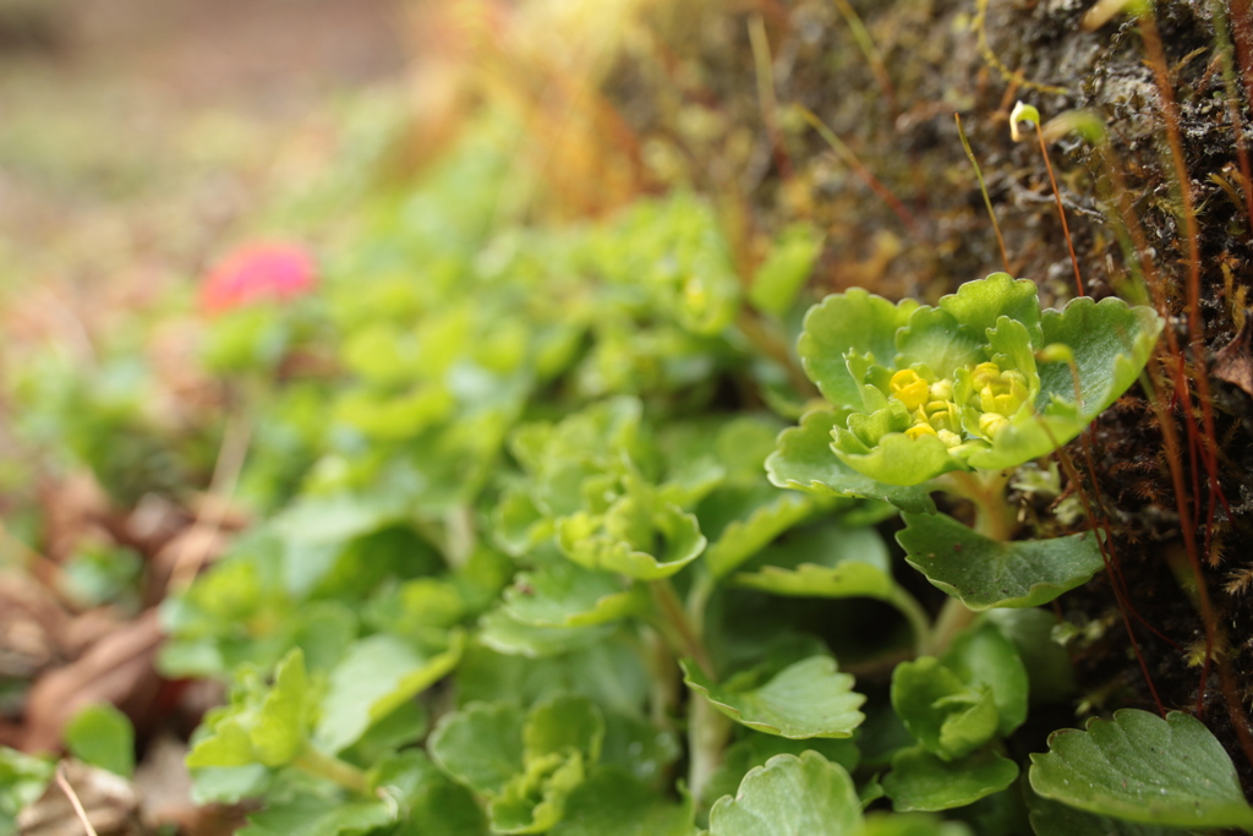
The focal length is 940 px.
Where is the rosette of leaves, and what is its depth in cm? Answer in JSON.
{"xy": [955, 382], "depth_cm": 7.0}
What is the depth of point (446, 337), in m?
0.132
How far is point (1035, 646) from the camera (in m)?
0.080
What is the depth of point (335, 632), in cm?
10.2
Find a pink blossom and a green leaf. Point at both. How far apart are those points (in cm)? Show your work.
Pink blossom: at (258, 276), depth: about 18.3 cm
Green leaf: at (996, 562), depth: about 7.0 cm
Difference in the image plane: about 10.6 cm
Depth difference = 18.3 - 7.0 = 11.3 cm
Total distance = sqrt(difference in the image plane^2 + depth difference^2) = sqrt(10.6^2 + 11.3^2) = 15.5 cm
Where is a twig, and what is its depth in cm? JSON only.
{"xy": [217, 503], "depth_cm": 15.3}
